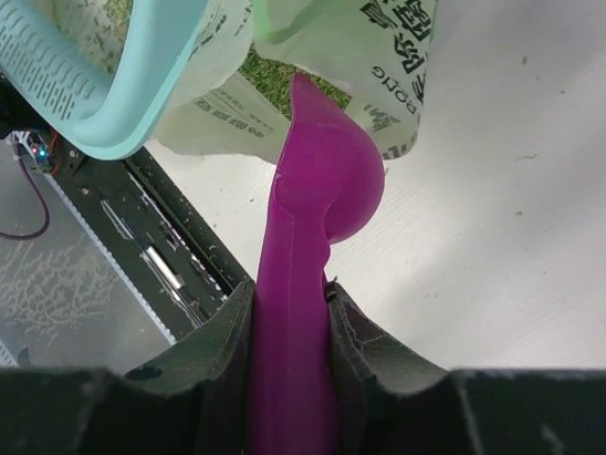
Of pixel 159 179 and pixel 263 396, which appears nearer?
pixel 263 396

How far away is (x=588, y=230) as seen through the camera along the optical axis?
374 mm

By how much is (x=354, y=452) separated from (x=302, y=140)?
121 mm

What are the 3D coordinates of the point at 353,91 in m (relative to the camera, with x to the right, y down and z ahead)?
(0.024, -0.066, 0.212)

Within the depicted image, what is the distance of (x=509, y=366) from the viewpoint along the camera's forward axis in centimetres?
41.9

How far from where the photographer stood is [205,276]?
0.55 meters

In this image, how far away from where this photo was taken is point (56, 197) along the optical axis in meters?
0.64

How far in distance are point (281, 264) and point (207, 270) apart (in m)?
0.44

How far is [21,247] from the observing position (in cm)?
69.7

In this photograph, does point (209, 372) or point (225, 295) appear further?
point (225, 295)

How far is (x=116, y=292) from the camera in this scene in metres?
0.62

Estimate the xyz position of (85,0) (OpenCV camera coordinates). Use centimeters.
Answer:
(-27.7, -28.9, 55.1)

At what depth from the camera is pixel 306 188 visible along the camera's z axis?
0.528 ft

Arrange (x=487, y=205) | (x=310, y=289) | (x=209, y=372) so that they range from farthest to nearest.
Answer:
(x=487, y=205) → (x=310, y=289) → (x=209, y=372)

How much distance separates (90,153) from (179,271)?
18.4 centimetres

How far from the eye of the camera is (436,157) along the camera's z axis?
41.6 cm

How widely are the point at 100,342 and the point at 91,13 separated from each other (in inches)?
18.30

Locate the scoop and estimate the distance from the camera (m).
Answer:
(320,196), 0.161 m
